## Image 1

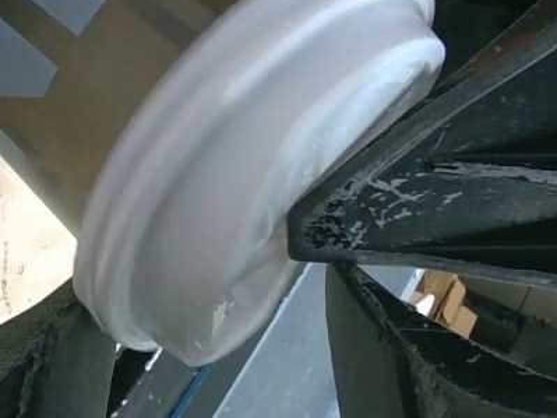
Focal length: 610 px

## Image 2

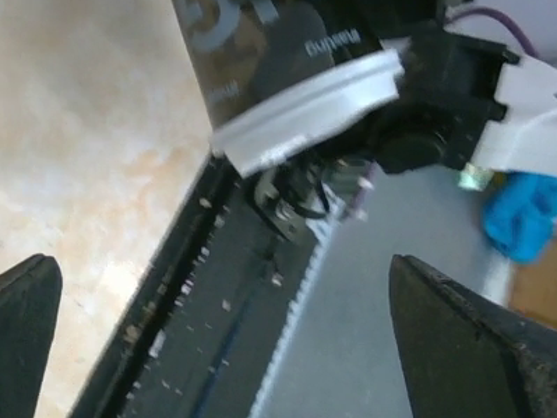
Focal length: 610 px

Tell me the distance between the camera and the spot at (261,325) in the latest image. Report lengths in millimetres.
463 mm
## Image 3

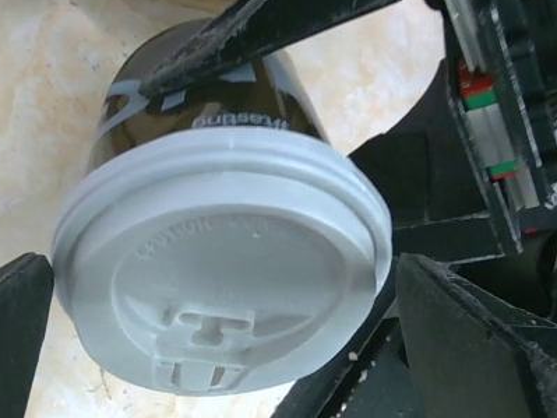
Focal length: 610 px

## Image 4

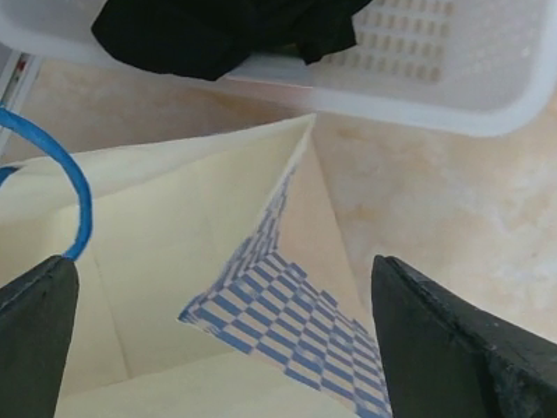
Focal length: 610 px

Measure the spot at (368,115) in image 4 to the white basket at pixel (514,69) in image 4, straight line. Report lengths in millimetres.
90 mm
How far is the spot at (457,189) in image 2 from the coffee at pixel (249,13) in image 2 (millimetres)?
593 mm
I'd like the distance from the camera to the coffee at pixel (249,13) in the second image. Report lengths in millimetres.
237 mm
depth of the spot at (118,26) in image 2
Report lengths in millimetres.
343 mm
